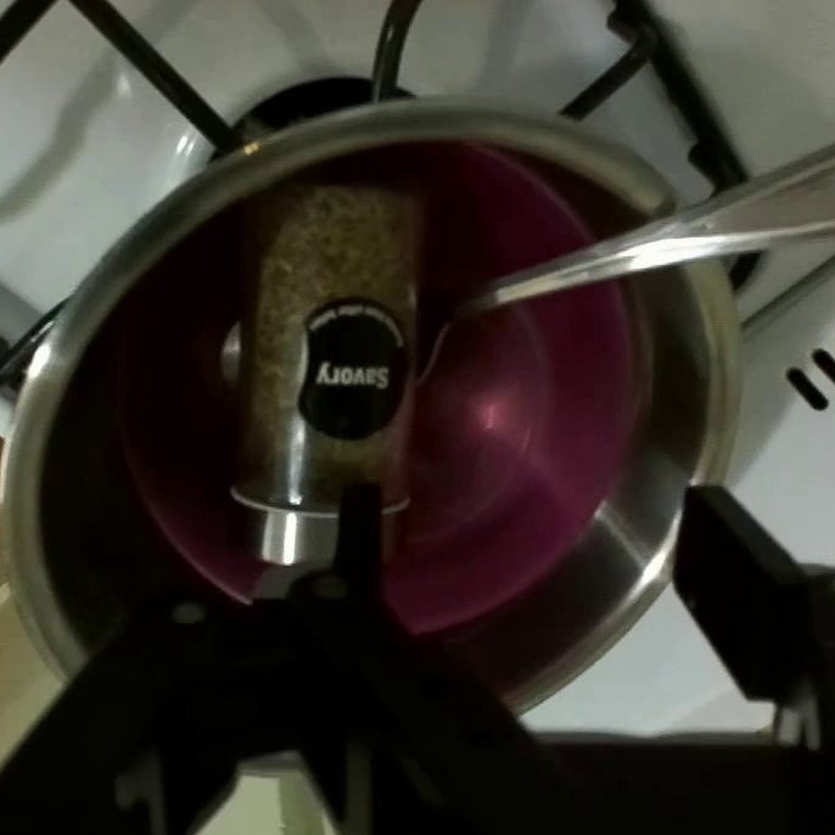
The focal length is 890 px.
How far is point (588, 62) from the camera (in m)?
0.286
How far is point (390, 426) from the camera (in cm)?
20.5
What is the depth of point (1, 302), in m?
0.304
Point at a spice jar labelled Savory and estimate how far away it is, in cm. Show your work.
Location: (325, 385)
Edges: (240, 367), (412, 375)
Span in pixels = sqrt((412 - 240)^2 + (375 - 367)^2) = 172 px
True span ≈ 4.0 cm
Depth = focal length * true span / span in pixels = 890 * 4.0 / 172 = 20.7 cm
